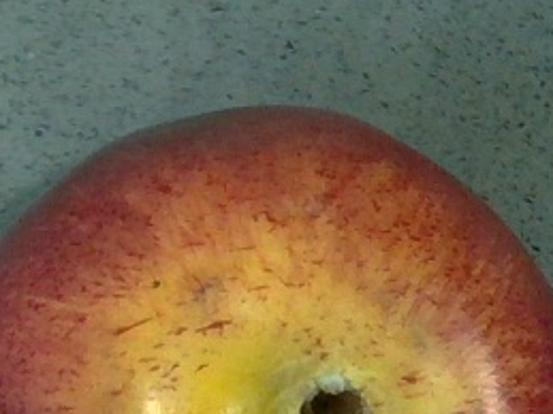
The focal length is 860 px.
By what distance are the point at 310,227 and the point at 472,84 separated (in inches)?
9.51

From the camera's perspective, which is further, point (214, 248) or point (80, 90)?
point (80, 90)

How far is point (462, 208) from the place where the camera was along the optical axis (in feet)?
0.30

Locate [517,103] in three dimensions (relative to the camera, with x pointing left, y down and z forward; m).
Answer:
(-0.083, -0.036, 0.309)

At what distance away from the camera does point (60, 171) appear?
0.898 ft

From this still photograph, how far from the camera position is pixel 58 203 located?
0.09m

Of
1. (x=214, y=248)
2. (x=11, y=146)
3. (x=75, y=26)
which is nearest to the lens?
(x=214, y=248)

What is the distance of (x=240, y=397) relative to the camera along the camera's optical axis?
0.255 ft

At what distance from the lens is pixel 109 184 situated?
0.286 feet

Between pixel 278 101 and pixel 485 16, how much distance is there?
90 millimetres

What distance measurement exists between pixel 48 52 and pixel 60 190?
223 millimetres

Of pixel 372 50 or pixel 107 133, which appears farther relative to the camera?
pixel 372 50

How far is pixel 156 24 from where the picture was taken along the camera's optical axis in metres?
0.31

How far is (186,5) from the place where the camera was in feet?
1.04

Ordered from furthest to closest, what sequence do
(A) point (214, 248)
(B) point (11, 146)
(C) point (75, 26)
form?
(C) point (75, 26) → (B) point (11, 146) → (A) point (214, 248)

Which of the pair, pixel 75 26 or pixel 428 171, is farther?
pixel 75 26

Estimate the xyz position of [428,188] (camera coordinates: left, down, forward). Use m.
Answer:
(-0.016, -0.002, 0.091)

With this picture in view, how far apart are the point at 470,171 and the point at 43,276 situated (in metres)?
0.23

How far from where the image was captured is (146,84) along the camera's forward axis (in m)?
0.30

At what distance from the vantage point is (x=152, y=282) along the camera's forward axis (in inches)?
3.14

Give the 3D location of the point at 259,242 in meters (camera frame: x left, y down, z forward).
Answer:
(0.002, 0.003, 0.082)

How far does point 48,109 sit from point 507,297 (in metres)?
0.23
